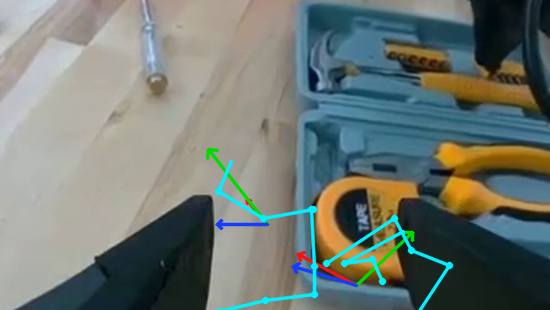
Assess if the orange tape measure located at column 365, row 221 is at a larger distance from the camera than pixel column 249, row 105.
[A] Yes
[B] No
[B] No
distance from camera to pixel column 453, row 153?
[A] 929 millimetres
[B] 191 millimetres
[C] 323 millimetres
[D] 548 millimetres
[C] 323 millimetres
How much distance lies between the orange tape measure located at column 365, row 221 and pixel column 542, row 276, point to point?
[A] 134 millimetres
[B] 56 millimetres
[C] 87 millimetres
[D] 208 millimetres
[D] 208 millimetres
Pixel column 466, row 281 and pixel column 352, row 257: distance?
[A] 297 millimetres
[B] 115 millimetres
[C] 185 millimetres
[C] 185 millimetres
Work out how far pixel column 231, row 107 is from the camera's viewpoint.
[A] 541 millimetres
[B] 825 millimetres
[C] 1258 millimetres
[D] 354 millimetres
[D] 354 millimetres
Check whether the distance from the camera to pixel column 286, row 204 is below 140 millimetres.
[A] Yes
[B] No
[B] No
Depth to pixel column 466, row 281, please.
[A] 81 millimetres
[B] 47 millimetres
[A] 81 millimetres
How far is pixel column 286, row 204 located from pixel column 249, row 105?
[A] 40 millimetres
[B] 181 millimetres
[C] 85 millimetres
[C] 85 millimetres
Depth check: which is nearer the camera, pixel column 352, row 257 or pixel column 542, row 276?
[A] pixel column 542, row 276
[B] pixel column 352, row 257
[A] pixel column 542, row 276
